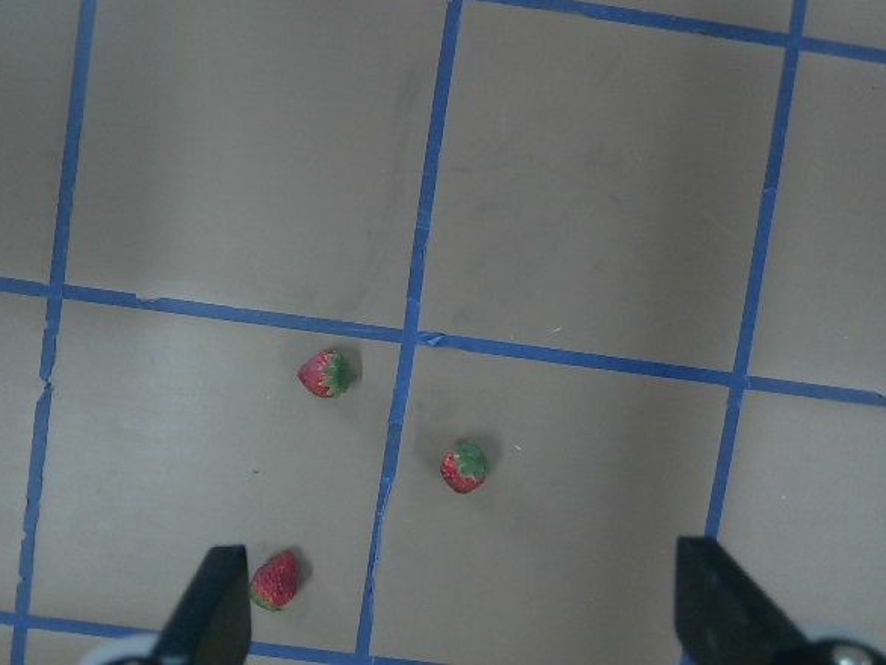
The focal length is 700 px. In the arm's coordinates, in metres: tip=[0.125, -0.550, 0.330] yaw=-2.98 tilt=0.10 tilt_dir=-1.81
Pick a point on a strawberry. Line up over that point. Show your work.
Strawberry: pixel (272, 588)
Spot straight below the gripper: (409, 381)
Offset right in the picture ≈ -0.097 m
Offset up in the picture ≈ -0.137 m
Picture right, in the arm's axes = (cos(yaw), sin(yaw)) = (cos(-2.98), sin(-2.98)) = (-0.987, -0.161)
Picture up, in the arm's axes = (-sin(yaw), cos(yaw)) = (0.161, -0.987)
Move = offset right × picture right + offset up × picture up = -0.097 × (-0.987, -0.161) + (-0.137) × (0.161, -0.987) = (0.074, 0.151) m
New position = tip + move = (0.125, -0.550) + (0.074, 0.151) = (0.199, -0.399) m
Distance to move = √(0.074² + 0.151²) = 0.168 m
Lined up before the move (within 0.02 m)? 0.168 ≥ 0.02, so no
